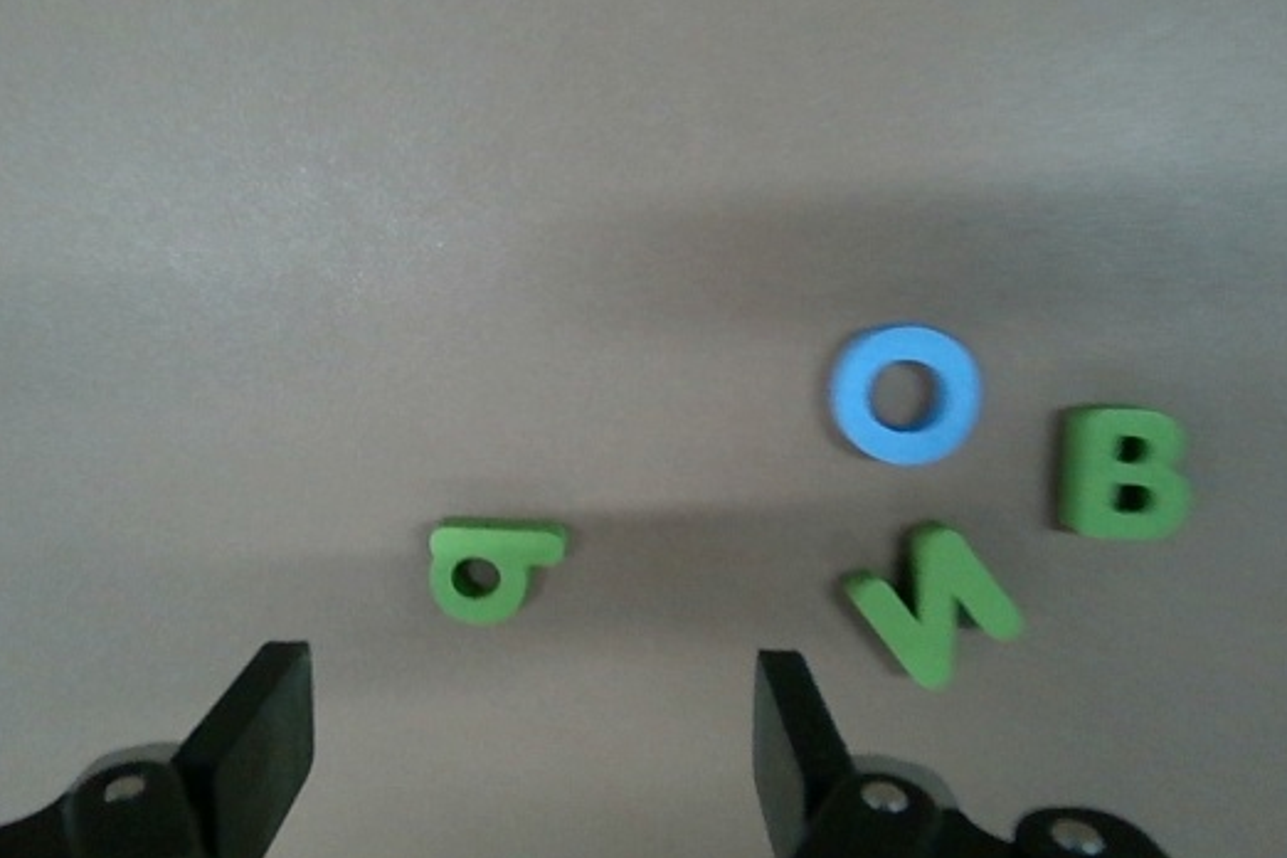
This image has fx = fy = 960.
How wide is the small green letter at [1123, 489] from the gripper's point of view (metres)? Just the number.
0.026
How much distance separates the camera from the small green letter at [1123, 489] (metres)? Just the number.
0.229
